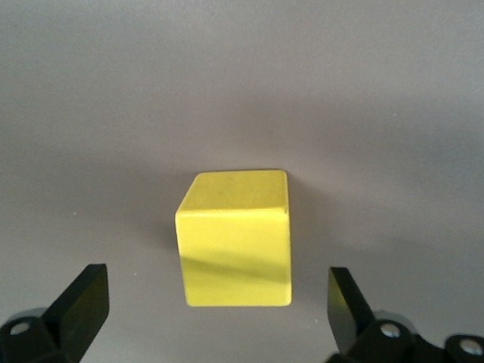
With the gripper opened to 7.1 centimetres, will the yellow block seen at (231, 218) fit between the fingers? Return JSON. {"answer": true}
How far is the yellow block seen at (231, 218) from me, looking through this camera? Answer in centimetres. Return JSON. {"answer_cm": 16}
